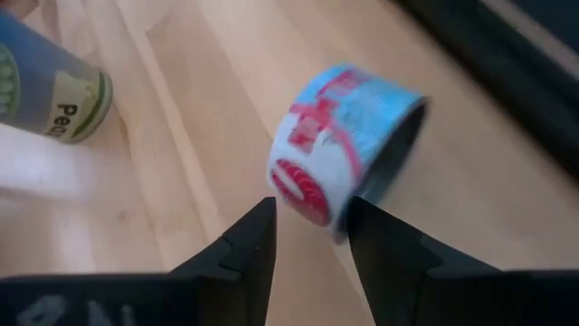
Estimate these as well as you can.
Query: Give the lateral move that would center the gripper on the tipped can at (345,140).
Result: Right 0.7 centimeters
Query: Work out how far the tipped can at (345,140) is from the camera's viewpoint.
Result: ~9.3 centimeters
